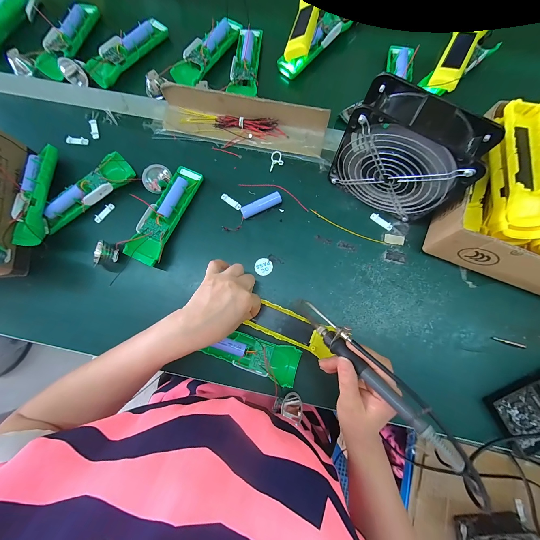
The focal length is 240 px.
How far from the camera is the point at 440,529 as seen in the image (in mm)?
462

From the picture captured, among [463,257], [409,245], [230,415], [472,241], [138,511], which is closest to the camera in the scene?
[138,511]

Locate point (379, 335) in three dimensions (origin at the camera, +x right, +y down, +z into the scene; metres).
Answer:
(0.160, 0.096, 0.352)

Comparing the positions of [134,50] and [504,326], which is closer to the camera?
[504,326]

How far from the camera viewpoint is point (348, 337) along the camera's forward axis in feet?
0.844

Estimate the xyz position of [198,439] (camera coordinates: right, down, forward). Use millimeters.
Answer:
(-61, 145, 206)

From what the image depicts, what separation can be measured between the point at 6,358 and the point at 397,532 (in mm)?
1525

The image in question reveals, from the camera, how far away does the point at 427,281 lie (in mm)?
364

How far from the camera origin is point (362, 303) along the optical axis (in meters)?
0.361

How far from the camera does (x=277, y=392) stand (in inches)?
12.55

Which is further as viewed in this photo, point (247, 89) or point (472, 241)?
point (247, 89)

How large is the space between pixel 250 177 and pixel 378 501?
448mm

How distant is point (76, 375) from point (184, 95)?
43.6cm

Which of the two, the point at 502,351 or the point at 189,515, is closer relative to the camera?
the point at 189,515

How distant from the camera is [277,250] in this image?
379 mm

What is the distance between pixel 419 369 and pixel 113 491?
0.367 m

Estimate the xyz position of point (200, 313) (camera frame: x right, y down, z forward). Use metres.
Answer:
(-0.077, 0.047, 0.263)

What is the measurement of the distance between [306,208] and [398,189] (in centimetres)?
13.1

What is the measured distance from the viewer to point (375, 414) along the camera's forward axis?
242 millimetres

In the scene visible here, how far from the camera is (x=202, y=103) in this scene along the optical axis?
40.5 cm

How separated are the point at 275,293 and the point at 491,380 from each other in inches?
13.00

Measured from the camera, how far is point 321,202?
0.390m

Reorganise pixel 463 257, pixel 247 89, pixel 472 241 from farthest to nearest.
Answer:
pixel 247 89, pixel 463 257, pixel 472 241
